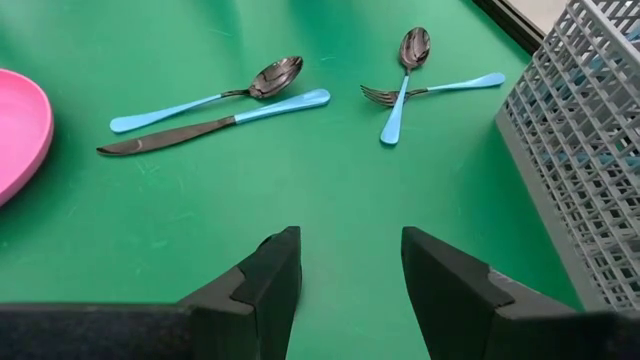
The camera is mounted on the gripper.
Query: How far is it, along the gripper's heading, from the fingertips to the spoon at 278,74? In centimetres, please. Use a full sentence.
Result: The approach-axis offset between the TCP and the spoon at 278,74 is 25.4 cm.
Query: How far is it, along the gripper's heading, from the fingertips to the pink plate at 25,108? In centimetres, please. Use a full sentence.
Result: The approach-axis offset between the TCP and the pink plate is 21.9 cm.
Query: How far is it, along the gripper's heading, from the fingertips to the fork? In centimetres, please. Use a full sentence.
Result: The approach-axis offset between the TCP and the fork is 25.6 cm.
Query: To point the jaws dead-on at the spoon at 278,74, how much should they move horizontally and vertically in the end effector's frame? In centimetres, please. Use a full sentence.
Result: To face the spoon at 278,74 head-on, the hand should translate 5.5 cm to the left and 4.1 cm up.
